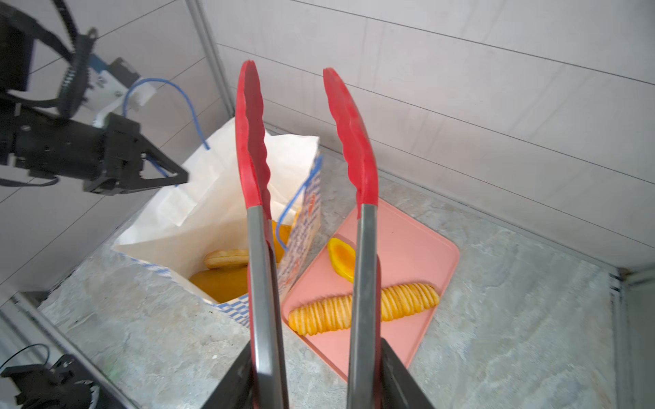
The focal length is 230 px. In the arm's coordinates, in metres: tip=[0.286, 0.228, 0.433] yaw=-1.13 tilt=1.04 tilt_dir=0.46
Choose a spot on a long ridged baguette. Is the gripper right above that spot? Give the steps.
Long ridged baguette: pixel (402, 302)
Spot straight below the gripper: (324, 373)
Gap right in the image ≈ 0.161 m
Gap up in the image ≈ 0.114 m
Image right, in the arm's axes = (cos(yaw), sin(yaw)) = (cos(-1.13), sin(-1.13)) = (0.427, -0.904)
Image up, in the arm's axes = (-sin(yaw), cos(yaw)) = (0.904, 0.427)
Move = gap right × image right + gap up × image up = 0.161 × (0.427, -0.904) + 0.114 × (0.904, 0.427) = (0.172, -0.097) m
Target = tip + move = (0.286, 0.228) + (0.172, -0.097) = (0.458, 0.131) m
Length of the move = √(0.172² + (-0.097)²) = 0.197 m
Lined up (within 0.02 m)? 0.197 ≥ 0.02, so no
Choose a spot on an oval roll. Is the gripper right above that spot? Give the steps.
Oval roll: pixel (341, 257)
Spot straight below the gripper: (324, 373)
Gap right in the image ≈ 0.041 m
Gap up in the image ≈ 0.202 m
Image right, in the arm's axes = (cos(yaw), sin(yaw)) = (cos(-1.13), sin(-1.13)) = (0.427, -0.904)
Image up, in the arm's axes = (-sin(yaw), cos(yaw)) = (0.904, 0.427)
Move = gap right × image right + gap up × image up = 0.041 × (0.427, -0.904) + 0.202 × (0.904, 0.427) = (0.200, 0.049) m
Target = tip + move = (0.286, 0.228) + (0.200, 0.049) = (0.486, 0.277) m
Length of the move = √(0.200² + 0.049²) = 0.206 m
Lined up (within 0.02 m)? 0.206 ≥ 0.02, so no
